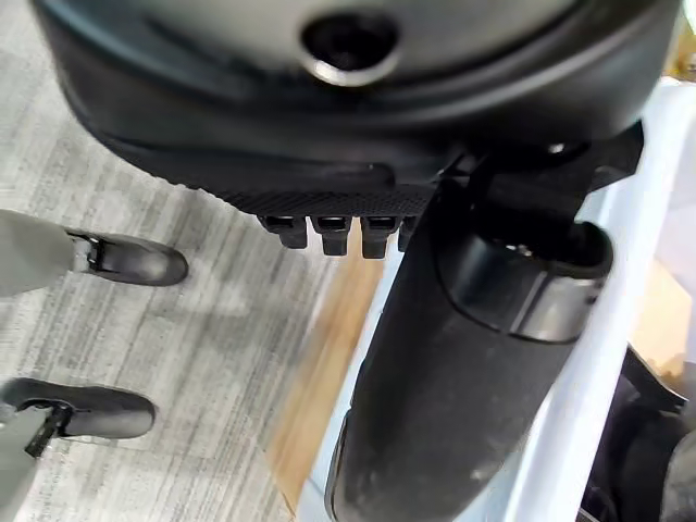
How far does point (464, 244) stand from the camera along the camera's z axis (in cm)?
6.0

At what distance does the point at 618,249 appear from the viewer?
0.197m

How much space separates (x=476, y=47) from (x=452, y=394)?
0.061 m

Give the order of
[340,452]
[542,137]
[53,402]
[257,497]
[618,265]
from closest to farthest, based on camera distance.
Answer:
1. [542,137]
2. [340,452]
3. [618,265]
4. [53,402]
5. [257,497]

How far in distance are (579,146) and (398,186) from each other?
3.3 cm

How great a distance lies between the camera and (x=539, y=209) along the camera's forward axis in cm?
6.0

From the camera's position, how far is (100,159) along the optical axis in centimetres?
49.4

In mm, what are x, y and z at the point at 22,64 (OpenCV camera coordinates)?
(-490, -302, 453)

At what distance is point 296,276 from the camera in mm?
616

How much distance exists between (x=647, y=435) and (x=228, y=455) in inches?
23.69

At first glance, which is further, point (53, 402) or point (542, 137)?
point (53, 402)

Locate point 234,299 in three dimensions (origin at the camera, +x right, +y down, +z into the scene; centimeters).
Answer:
(-22.9, 4.1, 57.5)

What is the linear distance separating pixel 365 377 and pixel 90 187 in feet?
1.967

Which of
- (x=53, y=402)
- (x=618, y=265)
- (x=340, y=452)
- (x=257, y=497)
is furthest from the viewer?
(x=257, y=497)

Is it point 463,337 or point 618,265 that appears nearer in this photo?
point 463,337

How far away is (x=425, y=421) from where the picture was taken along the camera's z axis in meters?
0.073

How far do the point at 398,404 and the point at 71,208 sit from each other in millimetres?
615

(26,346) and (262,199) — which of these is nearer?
(262,199)

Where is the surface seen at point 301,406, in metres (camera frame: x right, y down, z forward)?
(-0.112, 0.228, 0.580)

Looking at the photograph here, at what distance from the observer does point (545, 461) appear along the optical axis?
188mm

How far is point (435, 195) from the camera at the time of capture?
0.067m

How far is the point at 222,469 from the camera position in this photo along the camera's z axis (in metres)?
0.588

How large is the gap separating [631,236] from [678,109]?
0.262 feet
